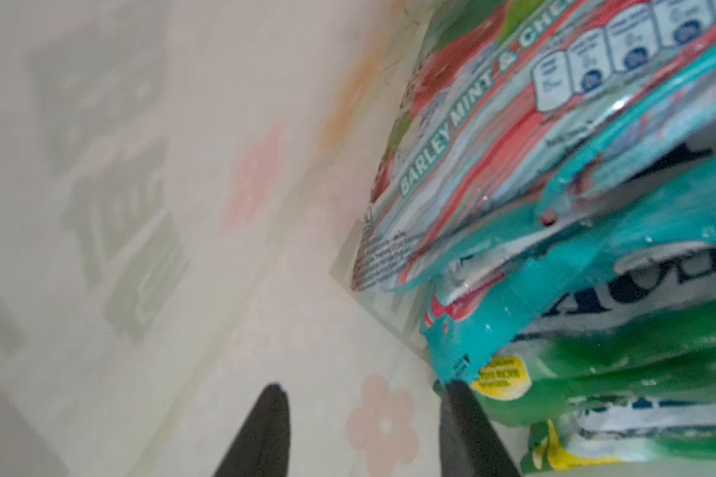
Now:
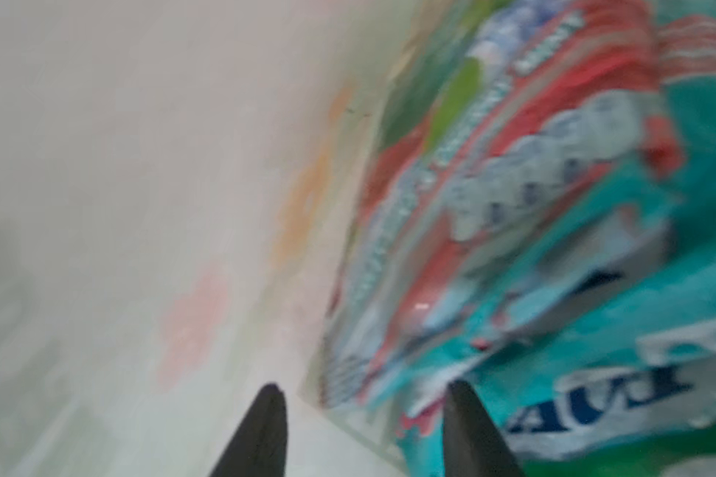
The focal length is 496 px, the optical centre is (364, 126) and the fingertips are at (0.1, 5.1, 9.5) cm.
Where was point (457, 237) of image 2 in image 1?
[543, 107]
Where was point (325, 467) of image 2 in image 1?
[351, 341]
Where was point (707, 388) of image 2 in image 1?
out of view
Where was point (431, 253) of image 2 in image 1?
[508, 126]
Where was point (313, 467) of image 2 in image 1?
[339, 338]
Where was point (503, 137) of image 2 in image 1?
[606, 9]
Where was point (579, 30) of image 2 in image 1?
out of view
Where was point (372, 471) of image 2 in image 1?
[394, 352]
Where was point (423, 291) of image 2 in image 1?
[492, 164]
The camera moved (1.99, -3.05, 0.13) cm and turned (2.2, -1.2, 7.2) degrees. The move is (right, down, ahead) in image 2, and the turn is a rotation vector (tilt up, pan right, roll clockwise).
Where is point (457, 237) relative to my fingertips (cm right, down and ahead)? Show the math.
Match in image 1: (543, 107)
Lens distortion: small
Corrected for the turn = (543, 107) rotated by (-2.2, 1.2, -7.2) degrees = (552, 103)
Disparity in y = 103 − 237 = -134 px
Pixels from centre = 103 − 126 = -23 px
Depth = (focal length × move down − pixels from centre × move ahead) / disparity = (496 × (-3.05) − (-23) × 0.13) / (-134) = (-1512.8 − (-2.99)) / (-134) = -1509.81 / (-134) = 11.3 cm
Right of the camera = (x − centre x) × depth / focal length = (457 − 364) × 11.3 / 496 = 2.1 cm
Down from the camera = (y − centre y) × depth / focal length = (237 − 126) × 11.3 / 496 = 2.5 cm
From the fingertips = (right, down, depth) − fingertips = (2.1, 2.5, 11.3) − (0.1, 5.1, 9.5) = (2.0, -2.6, 1.8) cm
If I closed now, would that point be between the fingertips? no
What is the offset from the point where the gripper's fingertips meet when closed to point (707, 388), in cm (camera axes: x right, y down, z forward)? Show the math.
Match in image 1: out of view, so can't triangulate
Estimated depth ≈ 8.8 cm
Right of the camera ≈ 6.1 cm
Down from the camera ≈ 4.3 cm
From the fingertips = (right, down, depth) − fingertips = (6.1, 4.3, 8.8) − (0.1, 5.1, 9.5) = (6.0, -0.8, -0.7) cm
If I closed now, would that point be between the fingertips? no
